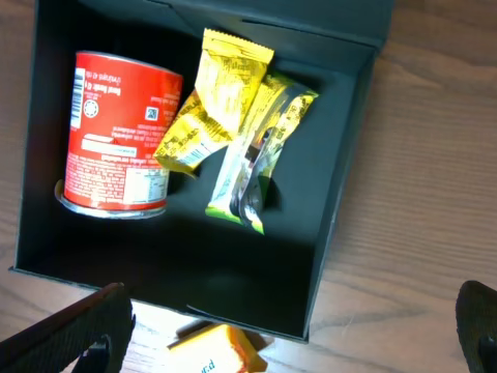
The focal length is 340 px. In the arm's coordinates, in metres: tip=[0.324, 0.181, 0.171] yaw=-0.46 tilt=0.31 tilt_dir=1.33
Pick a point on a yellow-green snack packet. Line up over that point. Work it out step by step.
Yellow-green snack packet: pixel (284, 98)
Going straight down, the gripper lands at: (305, 200)
Offset right in the image ≈ -0.015 m
Offset up in the image ≈ 0.076 m
Image right, in the arm's axes = (cos(yaw), sin(yaw)) = (cos(-0.46), sin(-0.46)) = (0.896, -0.444)
Image up, in the arm's axes = (-sin(yaw), cos(yaw)) = (0.444, 0.896)
Move = offset right * image right + offset up * image up = -0.015 * (0.896, -0.444) + 0.076 * (0.444, 0.896) = (0.020, 0.075) m
Goal = tip + move = (0.324, 0.181) + (0.020, 0.075) = (0.344, 0.256) m
Length of the move = sqrt(0.020^2 + 0.075^2) = 0.078 m
Lined up to begin with (within 0.02 m)? 0.078 >= 0.02, so no
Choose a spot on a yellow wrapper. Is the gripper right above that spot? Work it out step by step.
Yellow wrapper: pixel (235, 60)
Going straight down, the gripper lands at: (305, 200)
Offset right in the image ≈ -0.046 m
Offset up in the image ≈ 0.099 m
Image right, in the arm's axes = (cos(yaw), sin(yaw)) = (cos(-0.46), sin(-0.46)) = (0.896, -0.444)
Image up, in the arm's axes = (-sin(yaw), cos(yaw)) = (0.444, 0.896)
Move = offset right * image right + offset up * image up = -0.046 * (0.896, -0.444) + 0.099 * (0.444, 0.896) = (0.003, 0.109) m
Goal = tip + move = (0.324, 0.181) + (0.003, 0.109) = (0.327, 0.290) m
Length of the move = sqrt(0.003^2 + 0.109^2) = 0.109 m
Lined up (within 0.02 m)? 0.109 >= 0.02, so no
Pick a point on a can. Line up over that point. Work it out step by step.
Can: pixel (127, 91)
Going straight down, the gripper lands at: (305, 200)
Offset right in the image ≈ -0.107 m
Offset up in the image ≈ 0.076 m
Image right, in the arm's axes = (cos(yaw), sin(yaw)) = (cos(-0.46), sin(-0.46)) = (0.896, -0.444)
Image up, in the arm's axes = (-sin(yaw), cos(yaw)) = (0.444, 0.896)
Move = offset right * image right + offset up * image up = -0.107 * (0.896, -0.444) + 0.076 * (0.444, 0.896) = (-0.062, 0.116) m
Goal = tip + move = (0.324, 0.181) + (-0.062, 0.116) = (0.262, 0.297) m
Length of the move = sqrt((-0.062)^2 + 0.116^2) = 0.132 m
Lined up to begin with (within 0.02 m)? 0.132 >= 0.02, so no
